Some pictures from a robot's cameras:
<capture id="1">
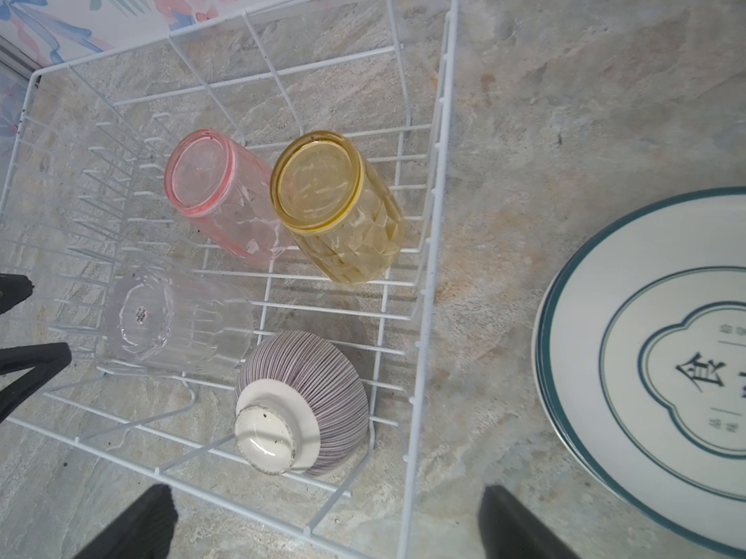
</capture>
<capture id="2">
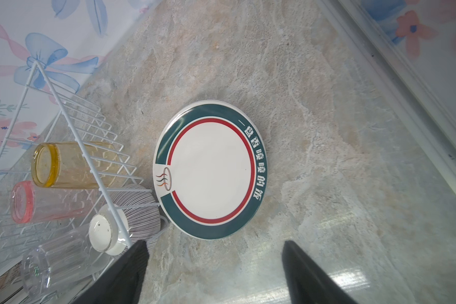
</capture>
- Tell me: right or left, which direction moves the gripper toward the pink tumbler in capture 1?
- Left.
